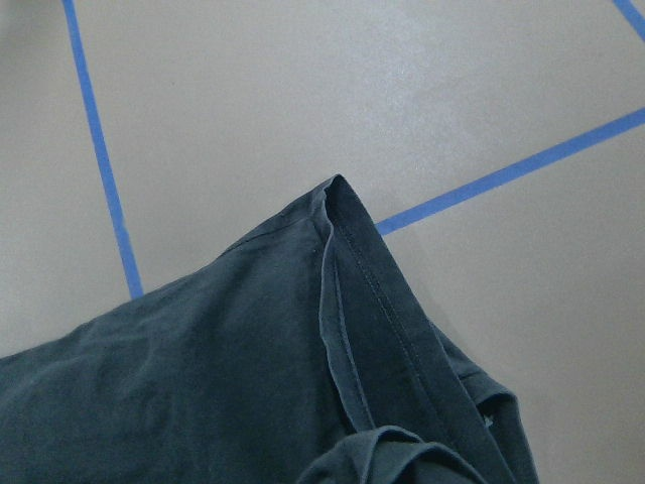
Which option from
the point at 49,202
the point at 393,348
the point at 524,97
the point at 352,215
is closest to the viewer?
the point at 393,348

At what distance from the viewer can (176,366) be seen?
0.280 metres

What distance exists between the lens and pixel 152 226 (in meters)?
0.343

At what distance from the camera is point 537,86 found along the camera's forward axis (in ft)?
1.046

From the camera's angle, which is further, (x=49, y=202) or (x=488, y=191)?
(x=49, y=202)

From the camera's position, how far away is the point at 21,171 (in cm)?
38.3

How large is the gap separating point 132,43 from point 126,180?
0.131 m

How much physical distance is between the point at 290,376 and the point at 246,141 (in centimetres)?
17.7

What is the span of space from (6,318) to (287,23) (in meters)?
0.312

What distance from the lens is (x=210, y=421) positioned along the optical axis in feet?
0.880

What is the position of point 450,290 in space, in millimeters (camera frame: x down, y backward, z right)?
(31, -289, 79)

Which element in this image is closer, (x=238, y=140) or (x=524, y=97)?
(x=524, y=97)

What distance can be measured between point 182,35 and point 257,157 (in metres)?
0.141

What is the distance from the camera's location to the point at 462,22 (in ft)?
1.134

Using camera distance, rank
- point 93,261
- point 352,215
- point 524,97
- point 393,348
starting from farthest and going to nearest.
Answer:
point 93,261 → point 524,97 → point 352,215 → point 393,348

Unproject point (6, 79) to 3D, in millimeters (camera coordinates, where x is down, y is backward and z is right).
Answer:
(-146, -419, -287)

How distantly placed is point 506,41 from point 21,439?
42.0cm

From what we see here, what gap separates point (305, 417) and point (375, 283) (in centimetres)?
8.8

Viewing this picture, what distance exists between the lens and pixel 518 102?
0.318 m

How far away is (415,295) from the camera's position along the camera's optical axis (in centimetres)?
29.3

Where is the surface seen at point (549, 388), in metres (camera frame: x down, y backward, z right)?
(0.084, -0.263, 0.128)

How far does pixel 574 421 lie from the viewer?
256mm

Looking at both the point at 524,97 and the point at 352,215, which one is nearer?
the point at 352,215
